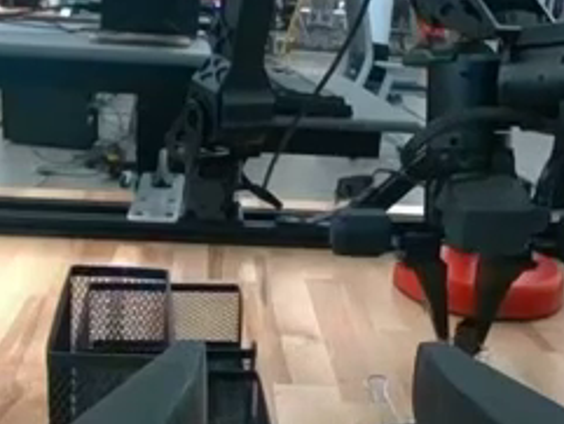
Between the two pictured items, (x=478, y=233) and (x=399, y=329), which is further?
(x=399, y=329)

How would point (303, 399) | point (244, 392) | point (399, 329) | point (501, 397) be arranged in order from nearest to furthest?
point (501, 397) → point (244, 392) → point (303, 399) → point (399, 329)

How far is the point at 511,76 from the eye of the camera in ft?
1.504

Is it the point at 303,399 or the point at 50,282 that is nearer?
the point at 303,399

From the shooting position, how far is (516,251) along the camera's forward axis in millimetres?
448

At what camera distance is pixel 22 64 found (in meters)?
1.018

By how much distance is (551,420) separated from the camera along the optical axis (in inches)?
3.14

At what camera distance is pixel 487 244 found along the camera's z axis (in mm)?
447

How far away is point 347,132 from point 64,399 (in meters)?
0.691

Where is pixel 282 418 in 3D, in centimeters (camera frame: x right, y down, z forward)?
(0.0, 12.6, 45.9)

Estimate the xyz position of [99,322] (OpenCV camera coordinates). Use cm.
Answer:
(-11.9, 7.2, 48.5)

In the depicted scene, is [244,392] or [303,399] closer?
[244,392]

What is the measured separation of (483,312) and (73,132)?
2.787 meters

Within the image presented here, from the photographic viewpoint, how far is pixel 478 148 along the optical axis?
47.2 cm

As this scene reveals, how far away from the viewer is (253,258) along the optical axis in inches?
27.33

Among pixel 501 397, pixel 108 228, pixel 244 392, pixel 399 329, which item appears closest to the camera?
pixel 501 397

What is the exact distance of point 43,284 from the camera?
61.1cm

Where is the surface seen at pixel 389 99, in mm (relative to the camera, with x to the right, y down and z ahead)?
(156, -164, 1131)

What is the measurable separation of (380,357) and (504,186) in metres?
0.154

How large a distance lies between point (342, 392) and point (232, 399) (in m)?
0.115

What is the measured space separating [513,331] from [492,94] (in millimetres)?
217

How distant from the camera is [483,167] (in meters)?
0.476

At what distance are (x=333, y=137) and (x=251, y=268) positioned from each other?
0.376 metres
